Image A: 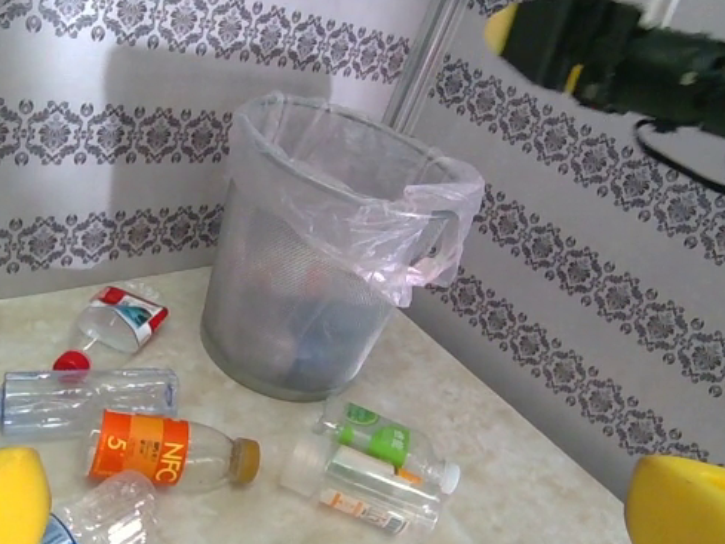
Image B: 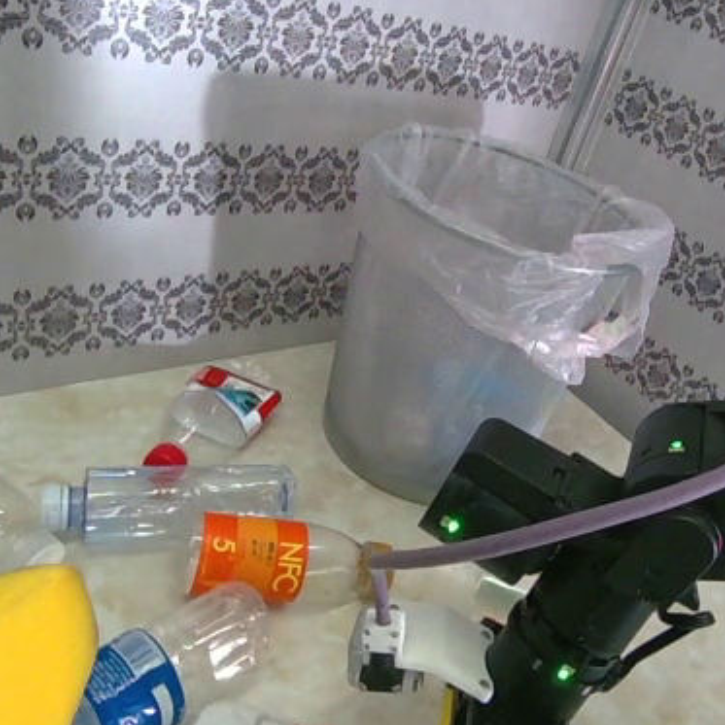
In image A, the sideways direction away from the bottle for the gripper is right.
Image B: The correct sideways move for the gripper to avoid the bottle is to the right.
